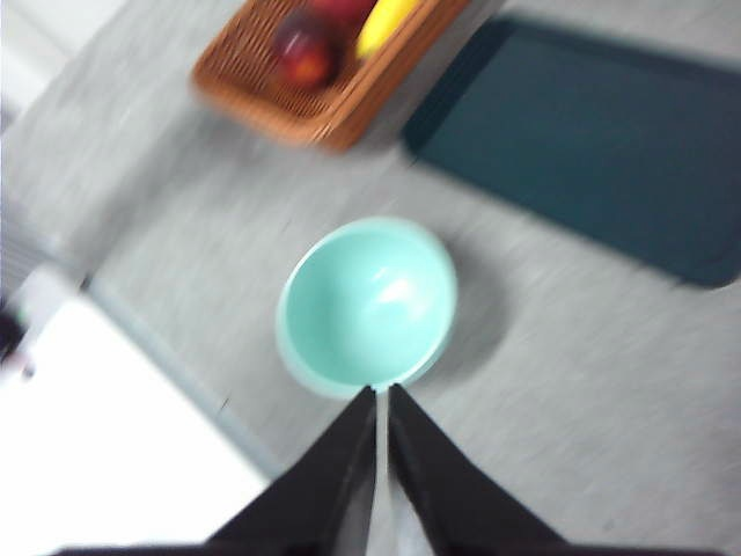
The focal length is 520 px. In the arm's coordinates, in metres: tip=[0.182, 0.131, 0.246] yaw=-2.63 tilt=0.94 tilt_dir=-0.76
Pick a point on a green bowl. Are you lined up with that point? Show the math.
Green bowl: at (367, 305)
Spot straight below the gripper: (524, 504)
Error right in the picture ~ -0.092 m
Error up in the picture ~ 0.134 m
Picture right, in the arm's axes = (cos(yaw), sin(yaw)) = (cos(-2.63), sin(-2.63)) = (-0.872, -0.490)
Picture up, in the arm's axes = (-sin(yaw), cos(yaw)) = (0.490, -0.872)
Move = error right * picture right + error up * picture up = -0.092 * (-0.872, -0.490) + 0.134 * (0.490, -0.872) = (0.146, -0.072) m
New position = tip + move = (0.182, 0.131) + (0.146, -0.072) = (0.328, 0.059) m
Length of the move = sqrt(0.146**2 + (-0.072)**2) = 0.163 m
Lined up (within 0.02 m)? 0.163 >= 0.02, so no
